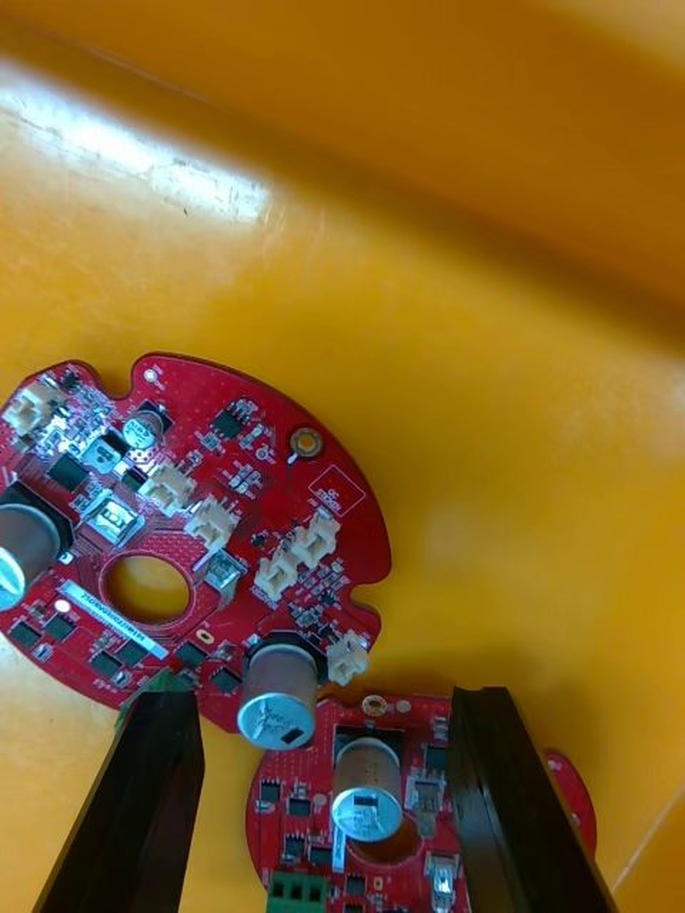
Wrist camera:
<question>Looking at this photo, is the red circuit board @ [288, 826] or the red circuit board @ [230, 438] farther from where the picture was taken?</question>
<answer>The red circuit board @ [288, 826].</answer>
